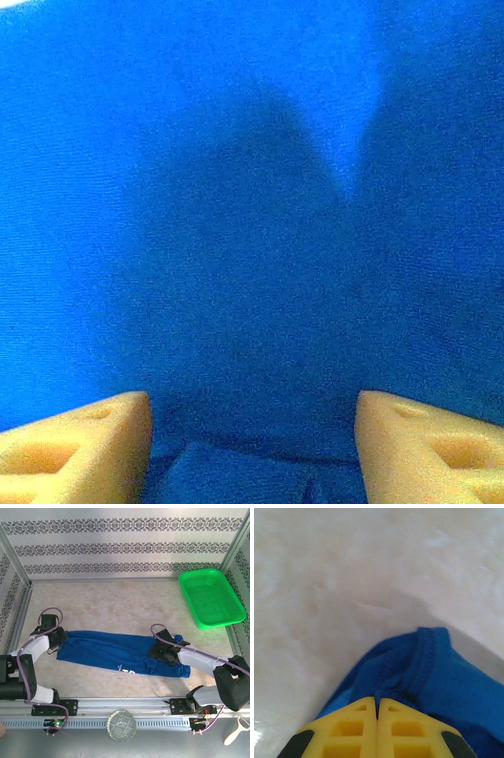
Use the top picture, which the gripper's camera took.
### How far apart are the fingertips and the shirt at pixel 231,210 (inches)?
1.8 inches.

